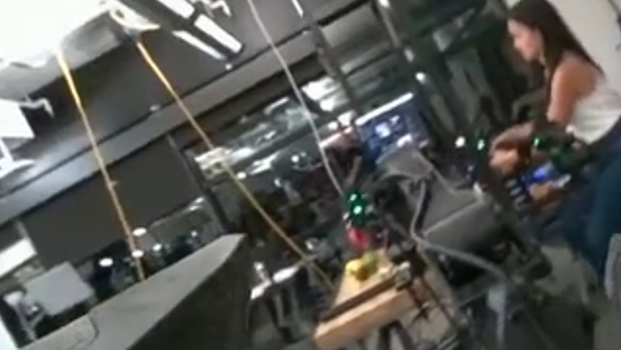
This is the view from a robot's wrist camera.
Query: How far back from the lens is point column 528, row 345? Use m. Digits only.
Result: 0.43
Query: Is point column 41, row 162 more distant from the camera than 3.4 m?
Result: yes
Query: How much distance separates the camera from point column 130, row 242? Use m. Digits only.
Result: 4.97
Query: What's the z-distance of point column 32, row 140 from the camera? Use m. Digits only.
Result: 5.07
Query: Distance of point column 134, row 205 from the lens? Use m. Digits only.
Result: 5.01
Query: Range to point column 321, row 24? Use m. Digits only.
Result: 4.95
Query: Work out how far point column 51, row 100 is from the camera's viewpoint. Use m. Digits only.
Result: 5.07
